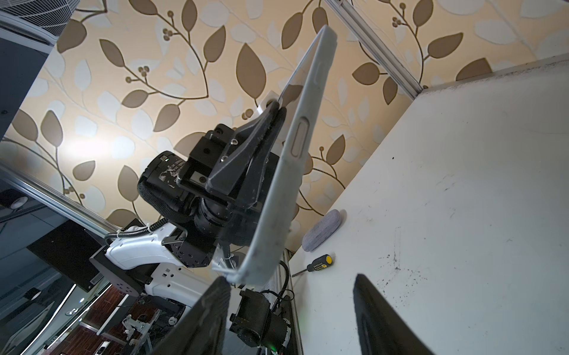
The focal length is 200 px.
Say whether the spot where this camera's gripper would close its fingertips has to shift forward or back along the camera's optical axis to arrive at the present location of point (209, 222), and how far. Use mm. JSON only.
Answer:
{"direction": "forward", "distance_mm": 169}

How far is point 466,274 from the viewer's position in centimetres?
27.6

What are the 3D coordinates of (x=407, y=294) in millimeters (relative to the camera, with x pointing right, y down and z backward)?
(187, 185, -322)

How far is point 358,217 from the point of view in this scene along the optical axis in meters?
0.541

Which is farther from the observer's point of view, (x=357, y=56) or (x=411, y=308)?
(x=357, y=56)

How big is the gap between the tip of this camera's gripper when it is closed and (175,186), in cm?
21.6

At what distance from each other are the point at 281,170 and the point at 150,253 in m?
0.388

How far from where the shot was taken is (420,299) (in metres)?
0.302

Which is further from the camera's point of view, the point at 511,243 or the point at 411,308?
the point at 411,308

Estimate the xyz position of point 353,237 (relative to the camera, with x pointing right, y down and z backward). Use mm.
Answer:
(159, 154, -507)

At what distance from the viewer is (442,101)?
1.786 feet

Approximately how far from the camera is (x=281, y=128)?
0.168m

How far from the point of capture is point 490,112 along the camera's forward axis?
401 millimetres

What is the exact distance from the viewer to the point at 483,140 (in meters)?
0.375

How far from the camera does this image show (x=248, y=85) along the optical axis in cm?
66.4

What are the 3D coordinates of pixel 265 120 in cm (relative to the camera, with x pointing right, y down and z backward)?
(-2.1, -3.9, -16.1)

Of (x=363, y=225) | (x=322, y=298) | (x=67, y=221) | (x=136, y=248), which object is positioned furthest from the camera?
(x=67, y=221)

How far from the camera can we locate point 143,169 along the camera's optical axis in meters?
0.673

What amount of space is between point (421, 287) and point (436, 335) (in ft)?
0.197

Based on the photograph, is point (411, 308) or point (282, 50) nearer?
point (411, 308)

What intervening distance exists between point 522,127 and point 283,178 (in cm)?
47.1

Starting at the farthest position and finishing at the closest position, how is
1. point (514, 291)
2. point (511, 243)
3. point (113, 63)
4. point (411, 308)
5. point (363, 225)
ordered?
point (113, 63) > point (363, 225) > point (411, 308) > point (511, 243) > point (514, 291)

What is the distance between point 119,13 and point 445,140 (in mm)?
937

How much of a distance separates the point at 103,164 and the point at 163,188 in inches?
24.38

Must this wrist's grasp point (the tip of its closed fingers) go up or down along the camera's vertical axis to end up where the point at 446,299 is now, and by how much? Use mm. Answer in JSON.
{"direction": "down", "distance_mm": 115}

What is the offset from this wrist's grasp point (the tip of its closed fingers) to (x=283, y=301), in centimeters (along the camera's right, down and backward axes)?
(-2.1, 29.3, -47.0)

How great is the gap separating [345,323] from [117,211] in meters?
0.784
